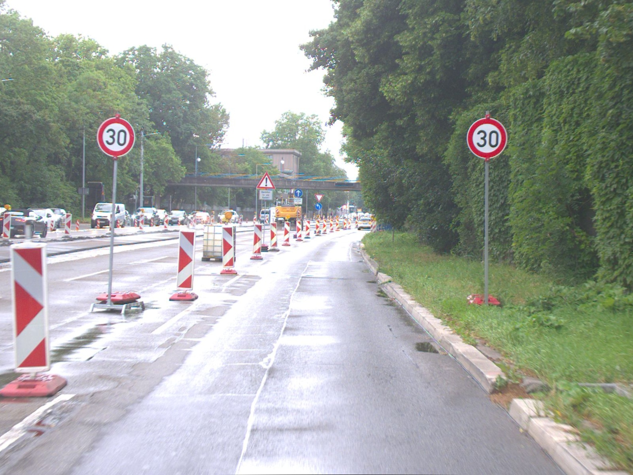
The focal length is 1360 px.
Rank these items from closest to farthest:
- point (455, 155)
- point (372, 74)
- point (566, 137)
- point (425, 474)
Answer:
1. point (425, 474)
2. point (566, 137)
3. point (455, 155)
4. point (372, 74)

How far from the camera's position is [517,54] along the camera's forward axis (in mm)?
34314

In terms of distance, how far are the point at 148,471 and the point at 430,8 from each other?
32.3 meters

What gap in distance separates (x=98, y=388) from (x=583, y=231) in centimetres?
1390

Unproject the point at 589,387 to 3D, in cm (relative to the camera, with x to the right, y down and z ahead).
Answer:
(235, 128, 1163)

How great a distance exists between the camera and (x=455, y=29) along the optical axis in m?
37.8

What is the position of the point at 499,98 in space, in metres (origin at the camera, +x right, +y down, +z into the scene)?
(4.94, -3.73, 36.65)

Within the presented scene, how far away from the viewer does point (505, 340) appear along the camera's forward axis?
14.5m

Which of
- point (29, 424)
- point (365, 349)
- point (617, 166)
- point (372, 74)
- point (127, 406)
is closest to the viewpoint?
point (29, 424)

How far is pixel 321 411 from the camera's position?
1079 cm

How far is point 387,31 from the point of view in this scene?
4151cm

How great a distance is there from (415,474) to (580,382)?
4.11 m

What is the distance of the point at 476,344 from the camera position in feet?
50.3

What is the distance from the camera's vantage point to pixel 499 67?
121 ft

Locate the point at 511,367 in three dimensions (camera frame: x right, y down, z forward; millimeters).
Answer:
(1774, 1170, 12311)

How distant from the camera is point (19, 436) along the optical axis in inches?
363

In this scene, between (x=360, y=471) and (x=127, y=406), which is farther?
(x=127, y=406)

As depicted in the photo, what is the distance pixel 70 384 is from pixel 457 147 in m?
29.7

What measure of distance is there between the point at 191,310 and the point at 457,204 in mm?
23077

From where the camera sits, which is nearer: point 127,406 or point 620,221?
point 127,406

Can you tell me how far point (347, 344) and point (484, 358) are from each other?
2636 millimetres

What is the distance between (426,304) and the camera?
73.5ft

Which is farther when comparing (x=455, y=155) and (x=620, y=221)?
(x=455, y=155)
